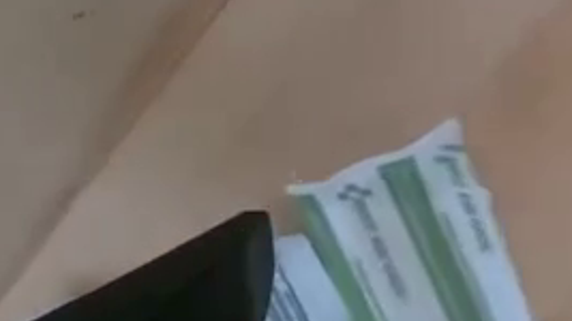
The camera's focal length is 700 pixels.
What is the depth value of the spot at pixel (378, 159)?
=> 0.138 m
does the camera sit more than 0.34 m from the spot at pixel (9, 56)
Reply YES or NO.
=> NO
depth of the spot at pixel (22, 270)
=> 0.150 m
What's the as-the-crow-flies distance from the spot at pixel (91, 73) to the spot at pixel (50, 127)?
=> 0.013 m
